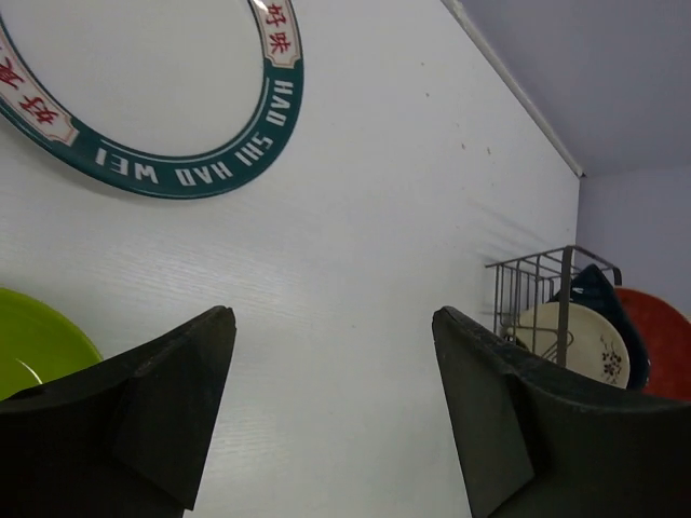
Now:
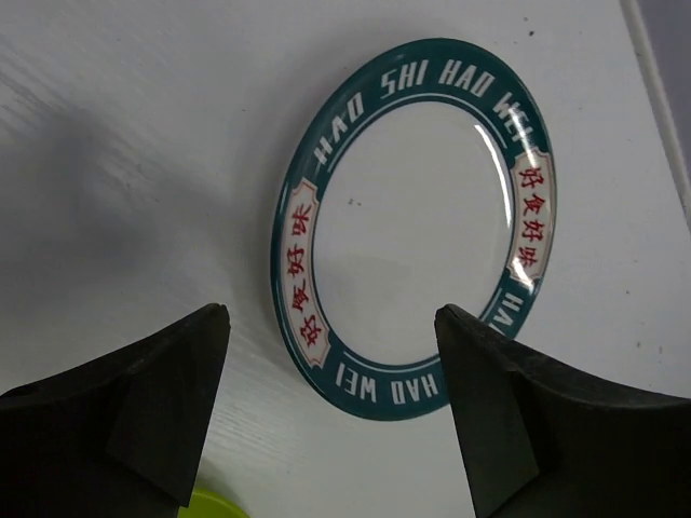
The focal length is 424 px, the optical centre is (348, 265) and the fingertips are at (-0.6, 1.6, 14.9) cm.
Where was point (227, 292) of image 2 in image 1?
out of view
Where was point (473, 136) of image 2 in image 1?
out of view
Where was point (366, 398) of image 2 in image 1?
[144, 179]
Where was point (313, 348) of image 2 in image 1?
[49, 126]
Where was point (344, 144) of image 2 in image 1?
out of view
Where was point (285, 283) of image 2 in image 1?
out of view
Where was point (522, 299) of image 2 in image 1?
[291, 82]
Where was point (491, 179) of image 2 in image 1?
out of view
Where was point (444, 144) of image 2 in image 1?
out of view
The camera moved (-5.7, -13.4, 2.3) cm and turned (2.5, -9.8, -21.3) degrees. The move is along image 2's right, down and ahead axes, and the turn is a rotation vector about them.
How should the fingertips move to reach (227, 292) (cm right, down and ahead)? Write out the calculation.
Match in image 1: out of view, so can't triangulate
Depth: about 18.1 cm
Right of the camera = (x - centre x) * depth / focal length = (227 - 348) * 18.1 / 424 = -5.2 cm
Down from the camera = (y - centre y) * depth / focal length = (292 - 265) * 18.1 / 424 = 1.2 cm
Offset = (right, down, depth) - fingertips = (-5.2, 1.2, 18.1) - (-0.6, 1.6, 14.9) = (-4.6, -0.4, 3.2) cm
Between the fingers? no
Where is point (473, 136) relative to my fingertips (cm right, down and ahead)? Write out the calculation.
Match in image 1: out of view, so can't triangulate
Depth: about 23.3 cm
Right of the camera = (x - centre x) * depth / focal length = (473 - 348) * 23.3 / 424 = 6.9 cm
Down from the camera = (y - centre y) * depth / focal length = (136 - 265) * 23.3 / 424 = -7.1 cm
Offset = (right, down, depth) - fingertips = (6.9, -7.1, 23.3) - (-0.6, 1.6, 14.9) = (7.5, -8.7, 8.4) cm
Between the fingers? no
